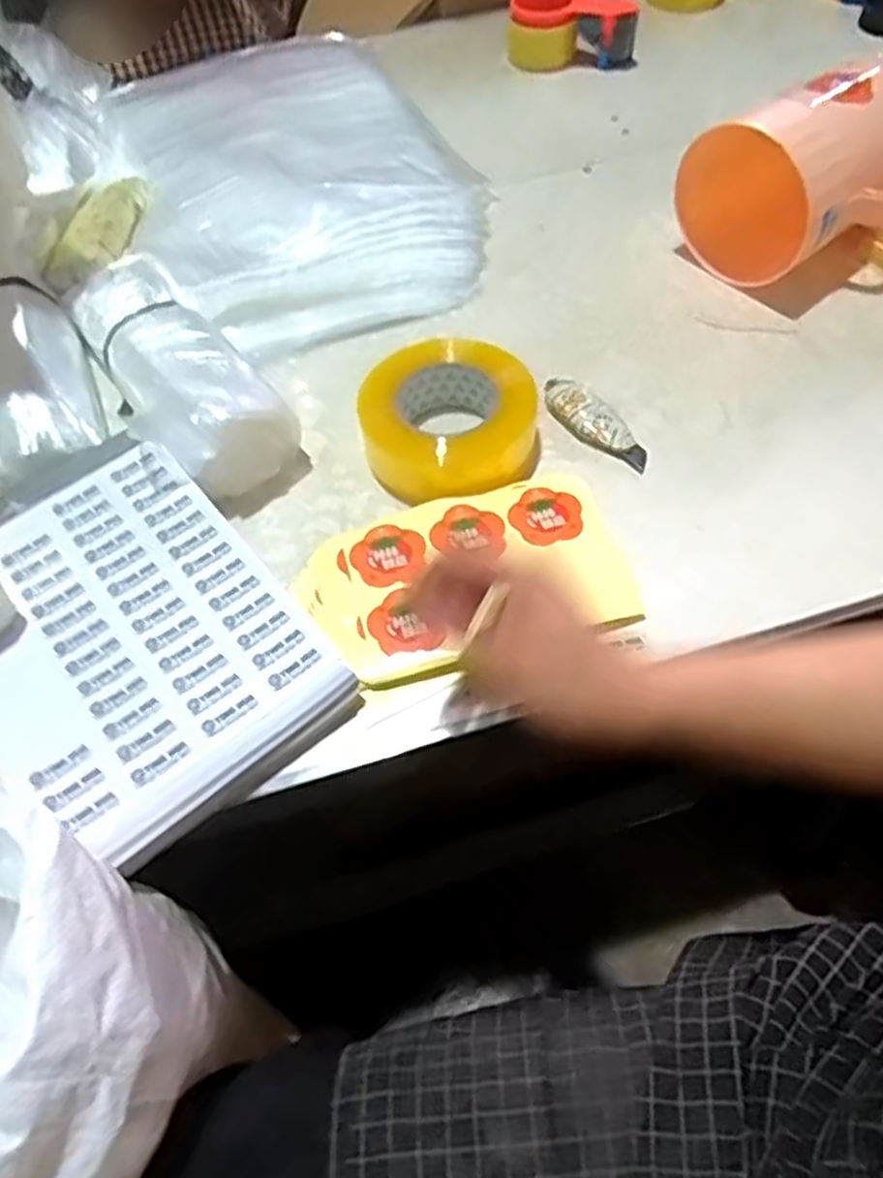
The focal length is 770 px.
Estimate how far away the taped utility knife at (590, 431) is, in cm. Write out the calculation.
Opposite edges: (544, 386), (646, 464)
Physical size across the view ≈ 10.5 cm
Size in pixels = sqrt((646 - 544)^2 + (464 - 386)^2) = 128 px
Distance from the camera = focal length * physical size / size in pixels = 770 * 10.5 / 128 = 63.2 cm
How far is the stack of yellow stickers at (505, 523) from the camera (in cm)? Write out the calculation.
Opposite edges: (312, 619), (616, 542)
Physical size across the view ≈ 22.6 cm
Size in pixels = sqrt((616 - 312)^2 + (619 - 542)^2) = 314 px
Distance from the camera = focal length * physical size / size in pixels = 770 * 22.6 / 314 = 55.4 cm
